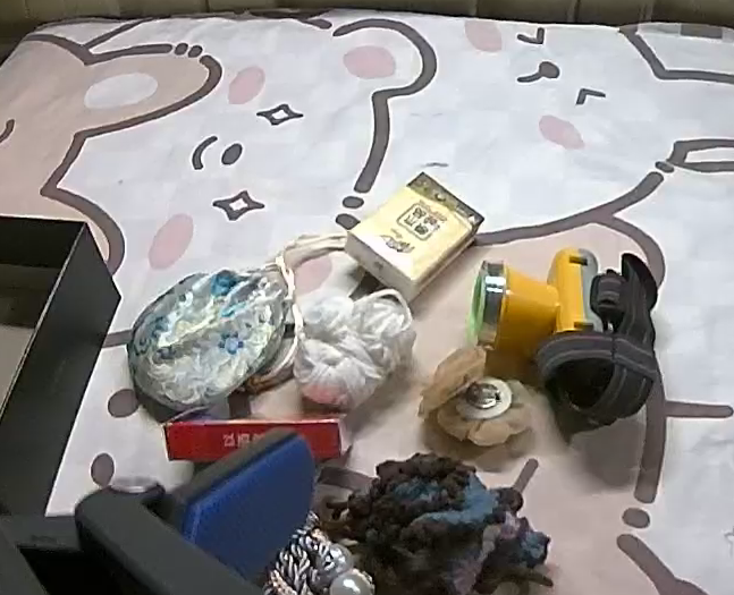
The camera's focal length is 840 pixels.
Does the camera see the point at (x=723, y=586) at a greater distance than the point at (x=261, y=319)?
no
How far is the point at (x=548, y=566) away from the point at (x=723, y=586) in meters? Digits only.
0.091
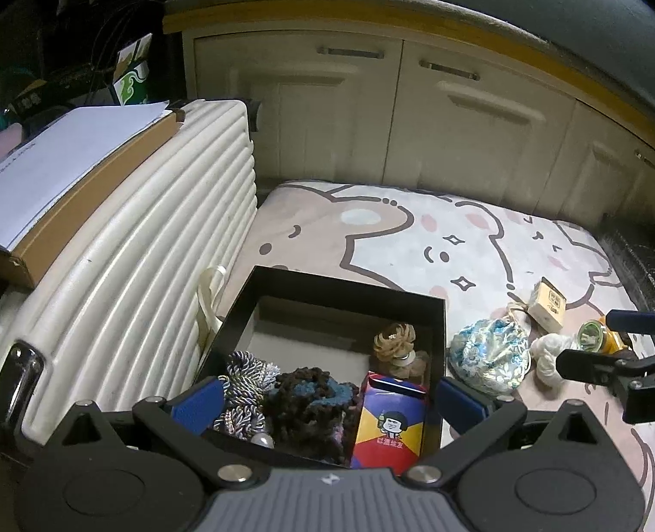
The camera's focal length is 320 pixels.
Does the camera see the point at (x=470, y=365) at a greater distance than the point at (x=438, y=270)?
no
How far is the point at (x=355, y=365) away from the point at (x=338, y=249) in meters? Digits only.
0.188
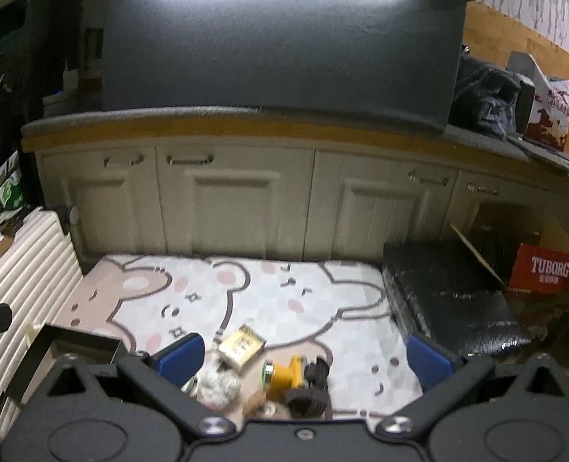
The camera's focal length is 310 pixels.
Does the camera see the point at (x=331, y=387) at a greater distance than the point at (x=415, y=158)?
no
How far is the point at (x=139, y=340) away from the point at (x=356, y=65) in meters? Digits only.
0.658
